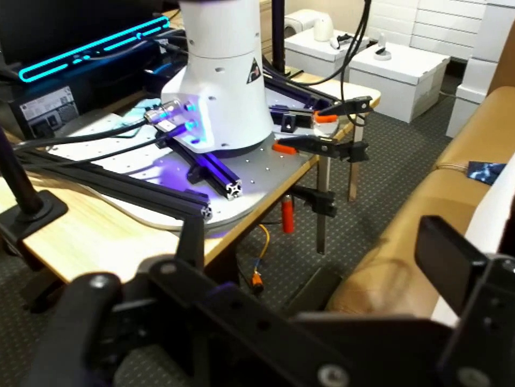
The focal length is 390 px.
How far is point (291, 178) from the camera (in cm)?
61.6
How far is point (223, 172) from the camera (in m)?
0.578
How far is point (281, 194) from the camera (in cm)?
60.7
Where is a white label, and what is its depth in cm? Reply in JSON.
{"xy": [57, 98], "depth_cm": 76.0}
